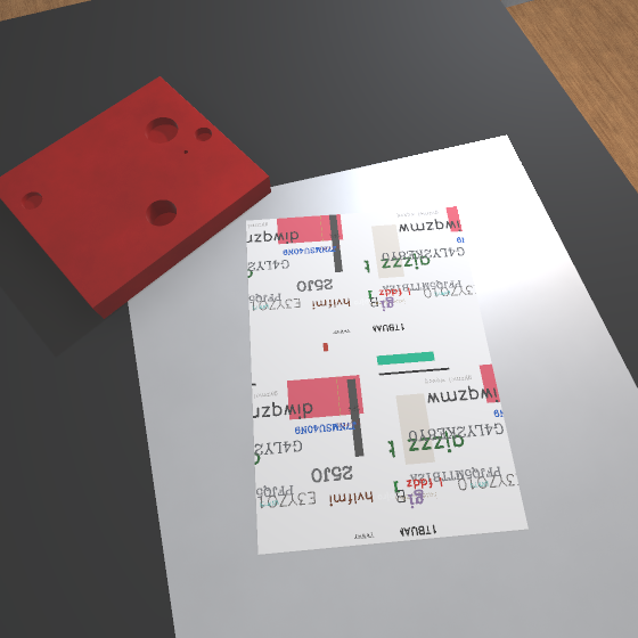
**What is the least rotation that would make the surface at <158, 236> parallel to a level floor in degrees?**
0

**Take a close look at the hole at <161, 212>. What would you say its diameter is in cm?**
2.9

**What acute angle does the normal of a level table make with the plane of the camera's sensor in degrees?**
69

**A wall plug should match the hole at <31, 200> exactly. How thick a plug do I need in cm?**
1.9

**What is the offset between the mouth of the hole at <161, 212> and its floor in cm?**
2.1

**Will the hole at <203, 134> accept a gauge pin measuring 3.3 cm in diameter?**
no

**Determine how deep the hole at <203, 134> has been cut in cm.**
0.8

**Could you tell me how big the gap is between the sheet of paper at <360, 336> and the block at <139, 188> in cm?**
0.8

